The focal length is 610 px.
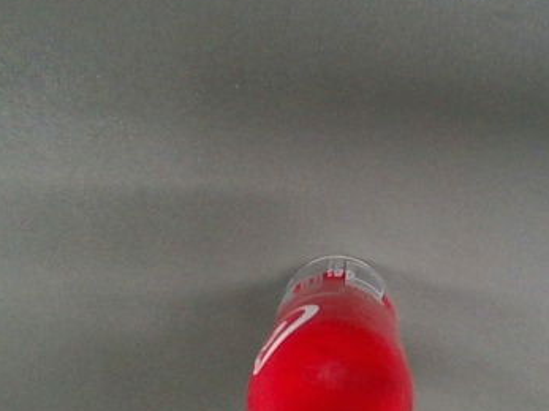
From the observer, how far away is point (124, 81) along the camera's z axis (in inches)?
11.29

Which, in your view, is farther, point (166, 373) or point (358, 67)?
point (166, 373)

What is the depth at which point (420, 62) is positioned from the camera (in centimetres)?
27.2

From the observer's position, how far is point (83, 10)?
0.285 metres

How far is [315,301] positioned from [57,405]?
17.2cm

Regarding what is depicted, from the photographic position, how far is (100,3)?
28.4 cm

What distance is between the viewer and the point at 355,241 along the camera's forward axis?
0.929 feet

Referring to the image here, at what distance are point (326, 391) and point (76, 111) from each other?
19.4 centimetres

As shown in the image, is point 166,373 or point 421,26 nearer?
point 421,26

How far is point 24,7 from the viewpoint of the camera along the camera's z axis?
0.288 meters

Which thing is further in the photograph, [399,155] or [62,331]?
[62,331]

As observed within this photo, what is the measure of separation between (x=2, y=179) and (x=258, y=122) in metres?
0.123

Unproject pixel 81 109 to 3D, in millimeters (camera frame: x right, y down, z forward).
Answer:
(-87, -43, 290)

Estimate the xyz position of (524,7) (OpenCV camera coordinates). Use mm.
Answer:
(110, -88, 264)

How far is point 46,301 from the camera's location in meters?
0.302

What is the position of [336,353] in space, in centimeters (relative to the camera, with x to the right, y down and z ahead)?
(1.7, 4.0, 16.4)

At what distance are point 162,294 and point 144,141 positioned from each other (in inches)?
2.86

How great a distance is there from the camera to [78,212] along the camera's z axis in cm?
29.6

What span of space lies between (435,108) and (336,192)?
0.059 meters

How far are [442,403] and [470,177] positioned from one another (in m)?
0.111

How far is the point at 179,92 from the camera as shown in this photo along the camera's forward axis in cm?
28.5
